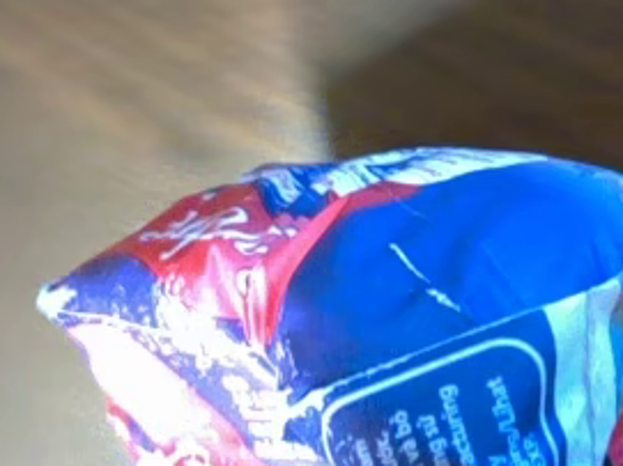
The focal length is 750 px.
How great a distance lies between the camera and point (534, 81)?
0.163 m

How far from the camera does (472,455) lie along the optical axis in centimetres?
6.4

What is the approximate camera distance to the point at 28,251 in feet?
0.862

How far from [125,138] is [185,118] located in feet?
0.075

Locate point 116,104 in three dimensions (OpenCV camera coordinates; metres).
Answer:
(-0.054, -0.037, 0.225)

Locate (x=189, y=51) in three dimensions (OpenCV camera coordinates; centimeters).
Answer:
(-3.1, -4.8, 20.7)

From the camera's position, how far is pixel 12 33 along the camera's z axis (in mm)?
236

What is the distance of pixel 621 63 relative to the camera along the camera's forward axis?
15.2 cm

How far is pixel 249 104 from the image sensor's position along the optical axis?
0.203 m

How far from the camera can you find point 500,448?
64 mm

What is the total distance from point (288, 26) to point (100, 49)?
61 mm

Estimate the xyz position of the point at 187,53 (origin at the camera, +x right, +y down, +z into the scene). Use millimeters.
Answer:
(-32, -48, 208)

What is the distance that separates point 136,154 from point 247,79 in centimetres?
4.6

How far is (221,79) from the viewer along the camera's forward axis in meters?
0.205

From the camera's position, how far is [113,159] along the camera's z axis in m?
0.232

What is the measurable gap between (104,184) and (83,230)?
0.062 ft
